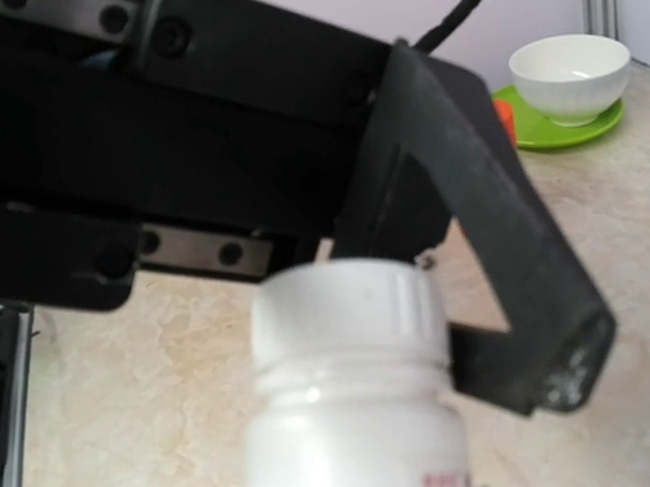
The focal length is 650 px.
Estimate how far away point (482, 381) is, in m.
0.095
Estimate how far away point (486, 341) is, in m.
0.095
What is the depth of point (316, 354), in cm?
8.4
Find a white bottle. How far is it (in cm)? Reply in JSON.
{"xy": [354, 422], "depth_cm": 7.8}
